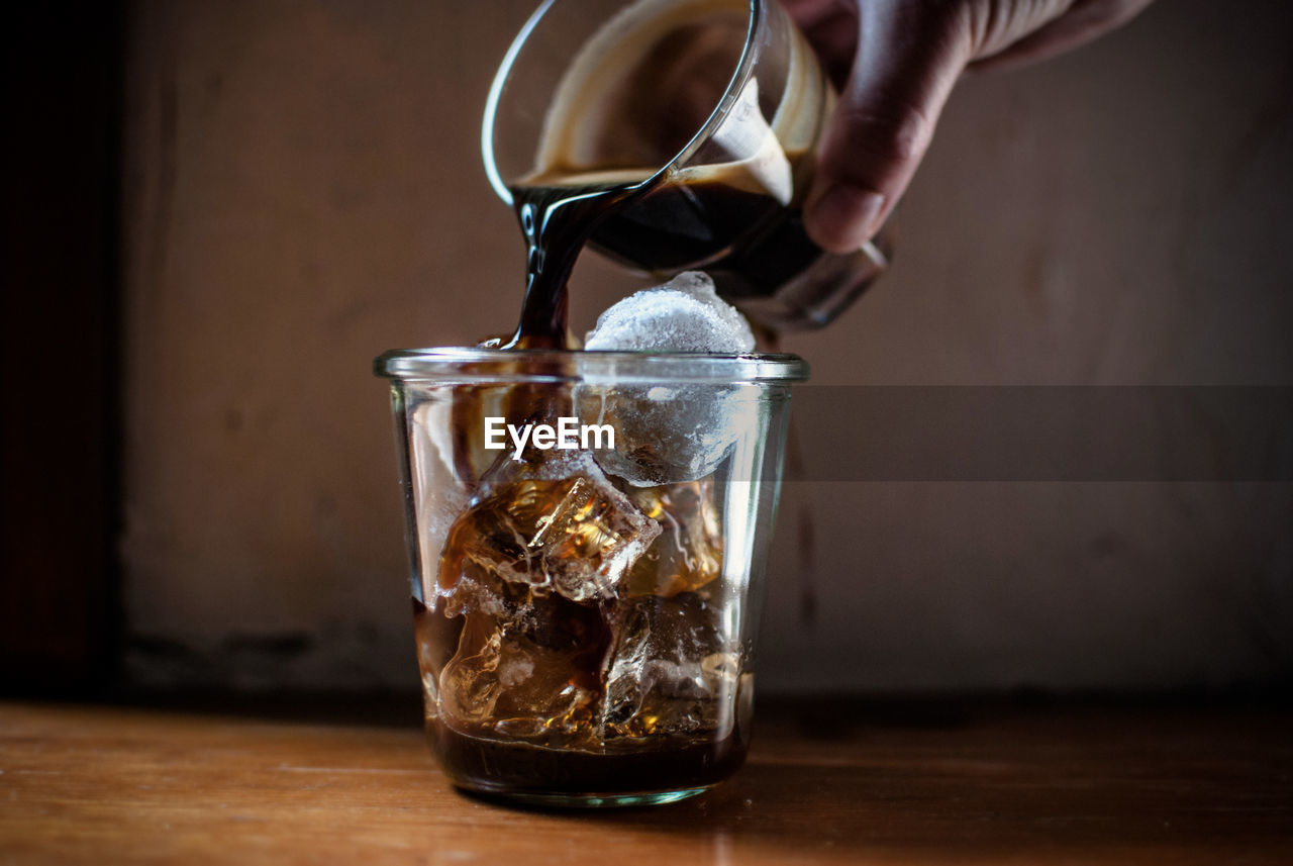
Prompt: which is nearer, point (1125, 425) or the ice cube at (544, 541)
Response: The ice cube at (544, 541).

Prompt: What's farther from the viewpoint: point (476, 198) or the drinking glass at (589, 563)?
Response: Point (476, 198).

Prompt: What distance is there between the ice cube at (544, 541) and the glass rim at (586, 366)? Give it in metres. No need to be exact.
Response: Approximately 0.04 m.

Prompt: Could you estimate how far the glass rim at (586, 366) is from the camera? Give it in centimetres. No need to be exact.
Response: Approximately 34 cm.

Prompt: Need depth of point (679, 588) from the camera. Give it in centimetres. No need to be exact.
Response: Approximately 36 cm.

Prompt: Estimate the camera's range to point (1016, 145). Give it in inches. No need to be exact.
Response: Approximately 19 in.

